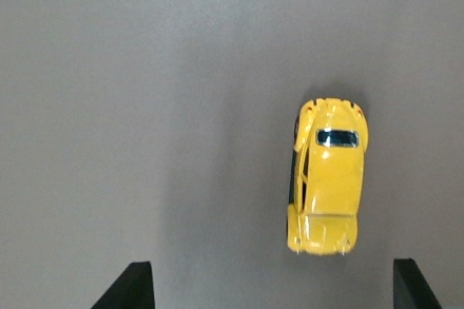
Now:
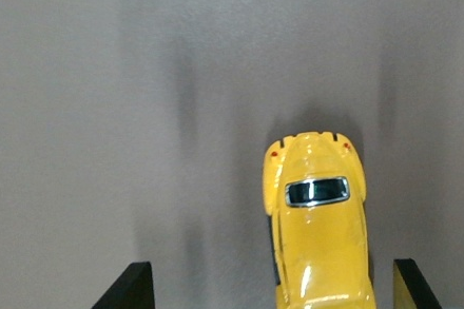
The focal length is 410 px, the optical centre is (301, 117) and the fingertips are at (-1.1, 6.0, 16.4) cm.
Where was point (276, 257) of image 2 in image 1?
[297, 181]
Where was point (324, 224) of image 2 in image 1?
[336, 160]
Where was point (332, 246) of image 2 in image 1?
[338, 177]
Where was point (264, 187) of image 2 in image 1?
[298, 130]
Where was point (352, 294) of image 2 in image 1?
[345, 214]
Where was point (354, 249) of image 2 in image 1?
[352, 183]
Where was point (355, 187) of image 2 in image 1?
[362, 140]
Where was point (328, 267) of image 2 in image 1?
[332, 192]
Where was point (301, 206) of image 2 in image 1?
[324, 144]
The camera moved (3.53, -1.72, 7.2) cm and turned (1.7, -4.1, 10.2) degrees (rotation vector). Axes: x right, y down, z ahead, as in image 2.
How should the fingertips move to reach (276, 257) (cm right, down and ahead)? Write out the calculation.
Same point in image 1: (297, 181)
Lens distortion: small
Corrected for the turn = (297, 181) rotated by (-1.7, 4.1, -10.2) degrees = (339, 191)
Disparity in y = 191 − 257 = -66 px
Pixels from centre = 191 − 117 = 74 px
Depth = (focal length × move down − pixels from centre × move ahead) ÷ disparity = (410 × (-1.72) − 74 × 7.2) ÷ (-66) = (-705.2 − 532.8) ÷ (-66) = -1238 ÷ (-66) = 18.8 cm
Right of the camera = (x − centre x) × depth ÷ focal length = (276 − 301) × 18.8 ÷ 410 = -1.1 cm
Down from the camera = (y − centre y) × depth ÷ focal length = (257 − 117) × 18.8 ÷ 410 = 6.4 cm
From the fingertips = (right, down, depth) − fingertips = (-1.1, 6.4, 18.8) − (-1.1, 6.0, 16.4) = (0.0, 0.4, 2.4) cm
Between the fingers? no
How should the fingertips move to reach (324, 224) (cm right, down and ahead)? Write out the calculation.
Same point in image 1: (336, 160)
Lens distortion: small
Corrected for the turn = (336, 160) rotated by (-1.7, 4.1, -10.2) degrees = (374, 163)
Disparity in y = 163 − 224 = -61 px
Pixels from centre = 163 − 117 = 46 px
Depth = (focal length × move down − pixels from centre × move ahead) ÷ disparity = (410 × (-1.72) − 46 × 7.2) ÷ (-61) = (-705.2 − 331.2) ÷ (-61) = -1036.4 ÷ (-61) = 17.0 cm
Right of the camera = (x − centre x) × depth ÷ focal length = (324 − 301) × 17.0 ÷ 410 = 1.0 cm
Down from the camera = (y − centre y) × depth ÷ focal length = (224 − 117) × 17.0 ÷ 410 = 4.4 cm
From the fingertips = (right, down, depth) − fingertips = (1.0, 4.4, 17.0) − (-1.1, 6.0, 16.4) = (2.1, -1.6, 0.6) cm
Between the fingers? maybe
